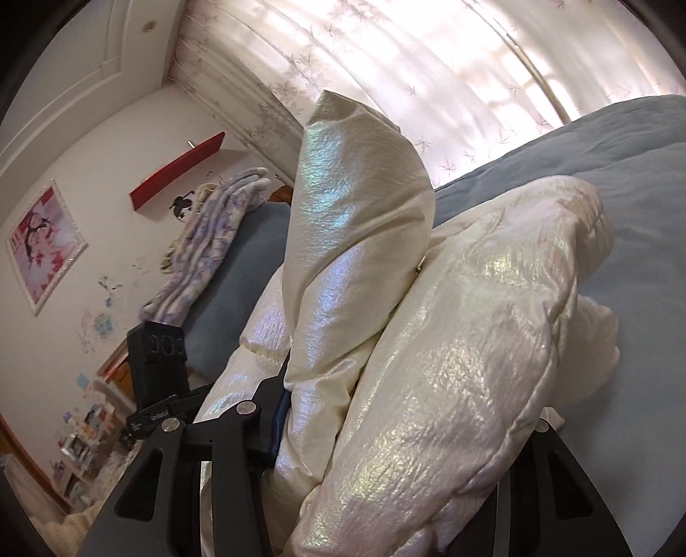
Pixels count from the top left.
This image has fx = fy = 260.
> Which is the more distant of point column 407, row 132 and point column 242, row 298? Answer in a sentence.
My answer is point column 407, row 132.
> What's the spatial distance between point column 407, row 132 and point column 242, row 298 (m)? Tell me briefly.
About 1.152 metres.
